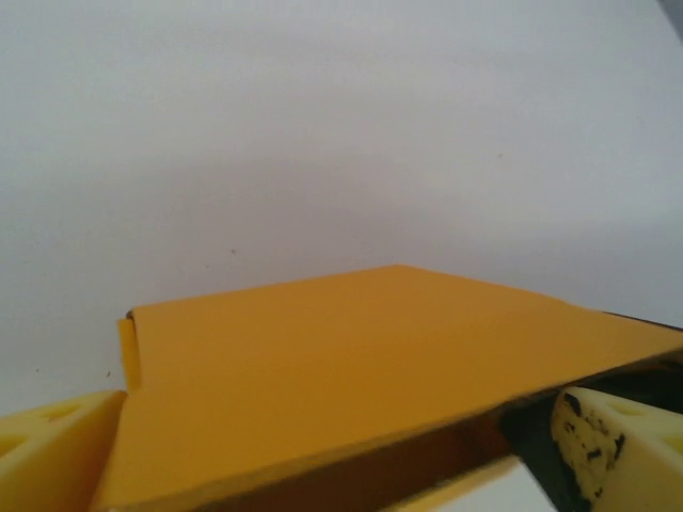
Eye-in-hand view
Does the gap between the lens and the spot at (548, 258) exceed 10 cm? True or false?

true

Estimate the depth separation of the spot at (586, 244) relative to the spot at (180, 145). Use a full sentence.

Along the optical axis, the spot at (586, 244) lies beyond the spot at (180, 145) by 8.7 cm.

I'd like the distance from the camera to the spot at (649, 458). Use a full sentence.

The picture puts the spot at (649, 458) at a depth of 6.4 cm.

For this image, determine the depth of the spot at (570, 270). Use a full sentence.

The spot at (570, 270) sits 32.0 cm from the camera.

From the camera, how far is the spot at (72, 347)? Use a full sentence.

In this image, the depth of the spot at (72, 347) is roughly 19.7 cm.

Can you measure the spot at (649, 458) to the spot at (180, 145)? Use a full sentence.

The spot at (649, 458) and the spot at (180, 145) sit about 25.3 cm from each other.

